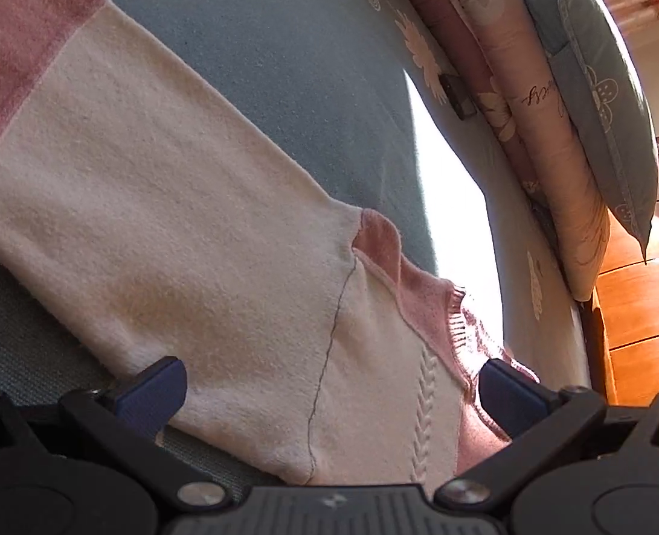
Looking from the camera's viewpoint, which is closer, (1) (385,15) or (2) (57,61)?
(2) (57,61)

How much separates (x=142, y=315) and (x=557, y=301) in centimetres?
89.1

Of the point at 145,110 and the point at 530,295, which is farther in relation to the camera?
the point at 530,295

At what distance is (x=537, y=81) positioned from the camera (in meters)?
0.71

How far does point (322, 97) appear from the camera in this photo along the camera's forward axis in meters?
0.30

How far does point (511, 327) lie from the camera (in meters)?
0.51

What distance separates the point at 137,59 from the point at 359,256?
160 millimetres

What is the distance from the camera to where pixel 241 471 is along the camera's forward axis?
0.533 feet

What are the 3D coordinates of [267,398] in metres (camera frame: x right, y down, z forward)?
(-0.025, 0.052, 0.173)

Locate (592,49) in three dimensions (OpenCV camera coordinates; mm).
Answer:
(474, -390, 641)

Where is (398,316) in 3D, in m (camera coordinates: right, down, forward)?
(0.045, 0.032, 0.292)

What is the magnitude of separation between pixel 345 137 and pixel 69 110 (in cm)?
20.8

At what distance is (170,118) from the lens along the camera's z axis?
17.5 centimetres

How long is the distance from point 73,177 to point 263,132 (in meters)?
0.12

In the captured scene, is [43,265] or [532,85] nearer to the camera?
[43,265]

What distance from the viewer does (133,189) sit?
0.15 meters

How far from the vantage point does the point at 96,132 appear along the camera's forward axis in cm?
14.4

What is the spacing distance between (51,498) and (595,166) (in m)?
1.02

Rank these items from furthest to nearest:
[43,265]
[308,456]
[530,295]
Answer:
[530,295] → [308,456] → [43,265]

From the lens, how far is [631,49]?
1.91 m

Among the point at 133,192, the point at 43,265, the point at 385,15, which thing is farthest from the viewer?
the point at 385,15

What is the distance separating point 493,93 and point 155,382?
2.747 feet

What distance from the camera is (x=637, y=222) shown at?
0.85 meters
